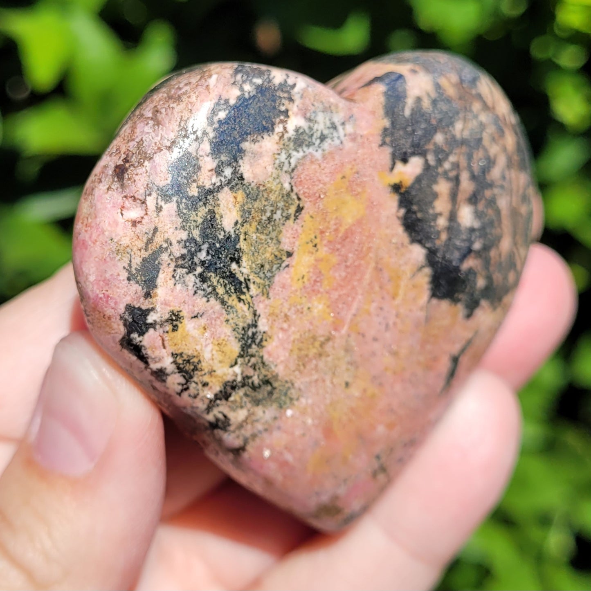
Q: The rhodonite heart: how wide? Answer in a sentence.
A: In reality, the rhodonite heart is 2.4 in wide.
